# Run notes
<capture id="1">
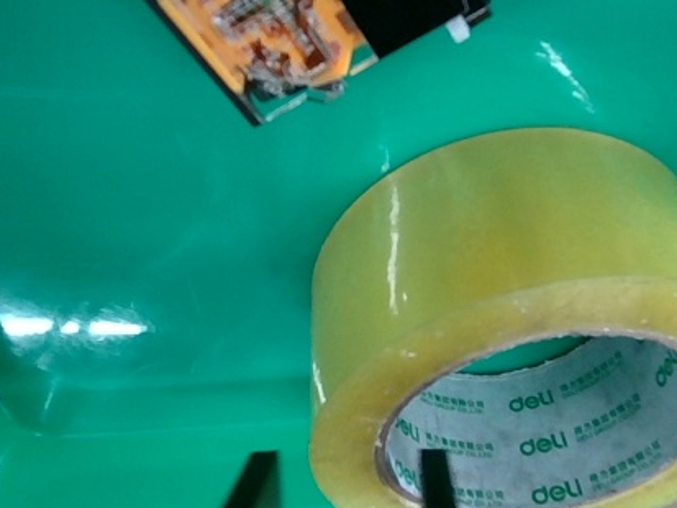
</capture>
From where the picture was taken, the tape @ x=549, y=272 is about 11.3 centimetres away.
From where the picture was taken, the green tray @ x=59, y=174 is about 14.7 centimetres away.
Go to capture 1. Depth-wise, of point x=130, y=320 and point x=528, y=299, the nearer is point x=528, y=299.
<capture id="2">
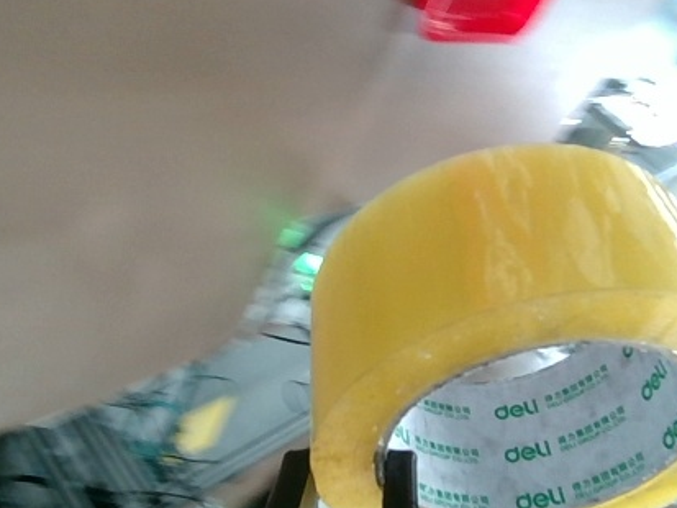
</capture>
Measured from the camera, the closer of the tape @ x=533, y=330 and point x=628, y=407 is the tape @ x=533, y=330.
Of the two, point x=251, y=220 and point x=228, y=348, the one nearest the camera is point x=251, y=220.
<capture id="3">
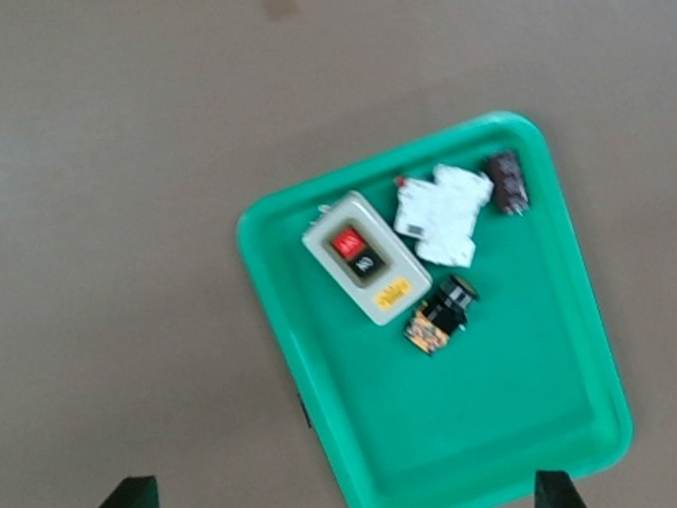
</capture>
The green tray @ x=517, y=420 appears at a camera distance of 57.6 centimetres.
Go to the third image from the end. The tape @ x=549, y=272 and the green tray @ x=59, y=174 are 10.8 centimetres apart.
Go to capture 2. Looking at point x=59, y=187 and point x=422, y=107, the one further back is point x=422, y=107.
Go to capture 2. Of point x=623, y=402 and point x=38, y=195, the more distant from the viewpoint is point x=38, y=195.
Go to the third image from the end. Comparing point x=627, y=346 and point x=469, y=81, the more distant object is point x=627, y=346.
